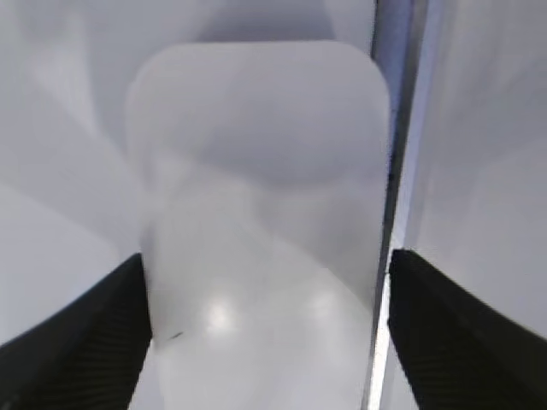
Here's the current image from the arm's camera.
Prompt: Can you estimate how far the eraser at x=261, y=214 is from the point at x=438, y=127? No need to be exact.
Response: About 8 centimetres.

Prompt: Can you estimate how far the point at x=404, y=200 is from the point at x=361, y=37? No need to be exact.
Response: About 6 centimetres.

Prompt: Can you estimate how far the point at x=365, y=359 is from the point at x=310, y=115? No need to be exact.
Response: About 8 centimetres.

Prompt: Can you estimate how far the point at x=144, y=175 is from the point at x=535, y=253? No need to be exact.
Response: About 16 centimetres.

